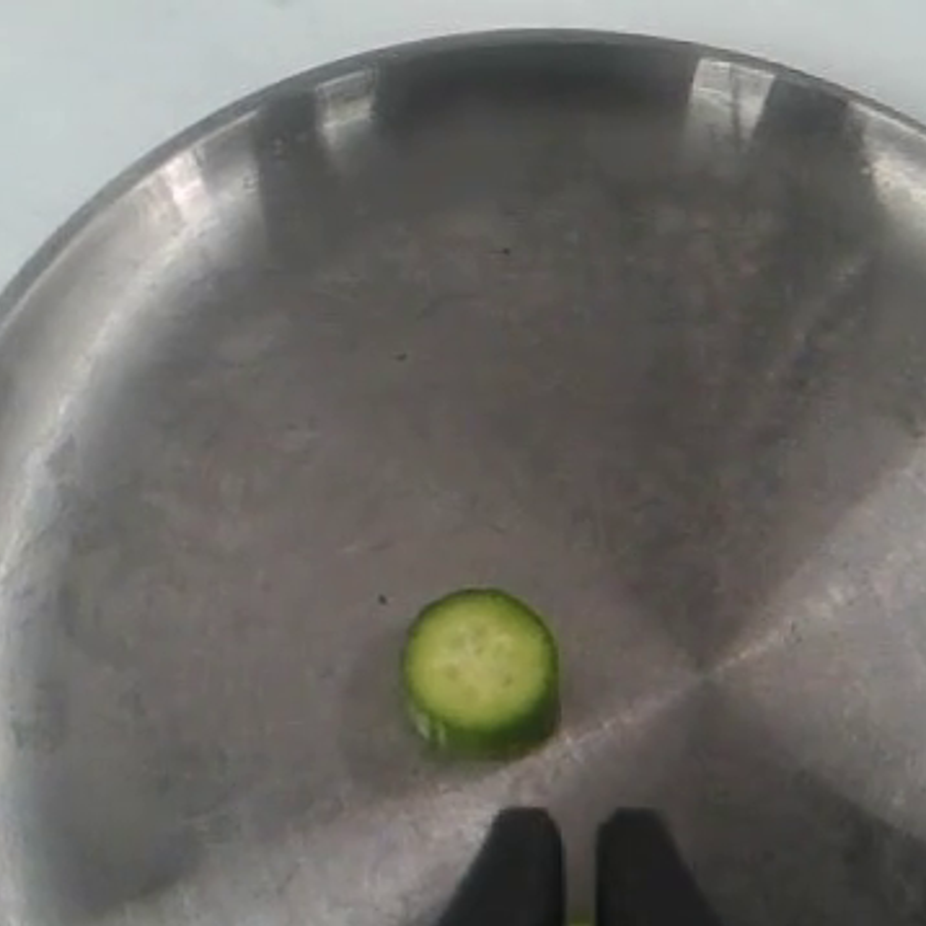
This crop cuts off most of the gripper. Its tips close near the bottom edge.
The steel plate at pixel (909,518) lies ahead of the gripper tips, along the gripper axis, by 139 millimeters.
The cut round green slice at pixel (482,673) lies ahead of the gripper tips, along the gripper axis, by 83 millimeters.
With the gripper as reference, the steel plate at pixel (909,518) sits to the right.
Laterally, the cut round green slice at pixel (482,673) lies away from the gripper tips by 15 millimeters to the left.
